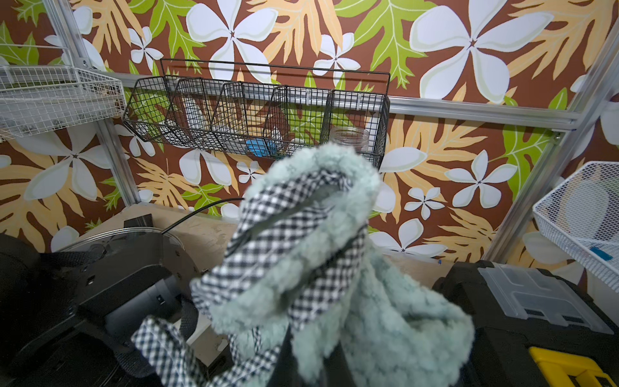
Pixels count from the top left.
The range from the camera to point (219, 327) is 7.5 centimeters.
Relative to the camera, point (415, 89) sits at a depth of 47.2 centimeters.
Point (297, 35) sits 47.6 centimeters from the camera.
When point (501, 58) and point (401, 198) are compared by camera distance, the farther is point (401, 198).
